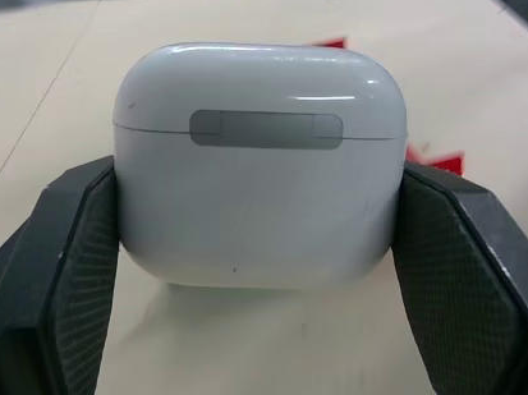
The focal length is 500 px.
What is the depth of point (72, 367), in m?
0.07
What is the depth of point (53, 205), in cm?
7.7
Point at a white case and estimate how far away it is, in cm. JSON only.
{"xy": [261, 152], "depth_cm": 8.5}
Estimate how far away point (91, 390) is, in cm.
7.2
